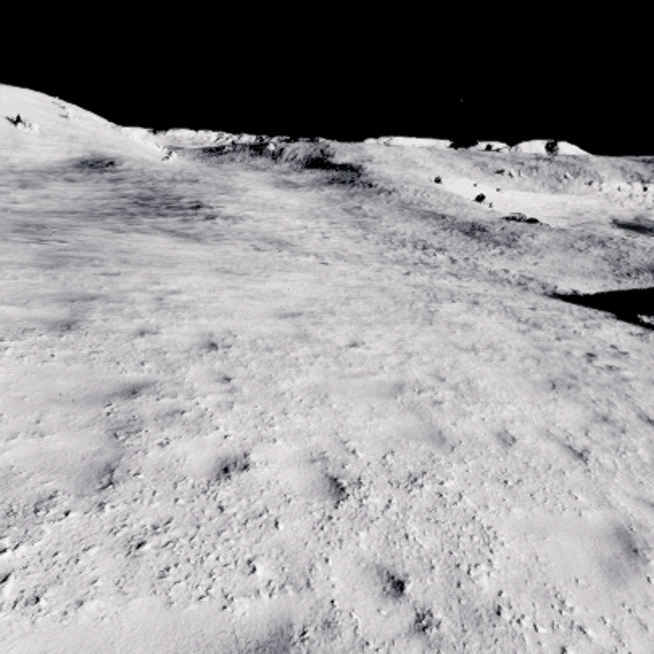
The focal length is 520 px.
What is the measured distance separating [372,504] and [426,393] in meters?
3.76

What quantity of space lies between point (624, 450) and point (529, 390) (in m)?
2.31

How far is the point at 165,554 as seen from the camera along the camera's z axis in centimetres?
387

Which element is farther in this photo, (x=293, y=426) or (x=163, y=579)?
(x=293, y=426)

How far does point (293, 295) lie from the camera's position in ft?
46.2

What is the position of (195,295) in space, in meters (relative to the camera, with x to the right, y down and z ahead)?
(-2.91, -0.67, 11.69)

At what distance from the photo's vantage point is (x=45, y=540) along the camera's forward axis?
378cm

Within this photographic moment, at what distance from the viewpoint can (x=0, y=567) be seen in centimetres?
347

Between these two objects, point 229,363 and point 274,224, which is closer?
point 229,363

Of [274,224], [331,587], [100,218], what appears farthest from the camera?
[274,224]

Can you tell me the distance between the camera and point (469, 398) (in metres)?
8.77

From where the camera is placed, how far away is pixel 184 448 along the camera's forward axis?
5.37m

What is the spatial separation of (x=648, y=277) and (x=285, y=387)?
164 feet

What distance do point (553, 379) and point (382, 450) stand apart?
656 centimetres

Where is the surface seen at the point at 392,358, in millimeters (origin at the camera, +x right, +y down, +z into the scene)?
(1310, 644, 10177)

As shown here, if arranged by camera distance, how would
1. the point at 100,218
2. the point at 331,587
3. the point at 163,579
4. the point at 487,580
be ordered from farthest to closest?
the point at 100,218 → the point at 487,580 → the point at 331,587 → the point at 163,579

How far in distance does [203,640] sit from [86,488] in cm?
186

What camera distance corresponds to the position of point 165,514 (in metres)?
4.31

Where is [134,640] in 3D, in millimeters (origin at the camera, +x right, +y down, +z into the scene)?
(-1180, 1932, 3132)

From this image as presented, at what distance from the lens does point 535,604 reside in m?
4.09

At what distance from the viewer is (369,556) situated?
430 cm

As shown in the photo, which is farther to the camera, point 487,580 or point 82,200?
point 82,200

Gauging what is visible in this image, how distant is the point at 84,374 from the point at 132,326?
2.27 m
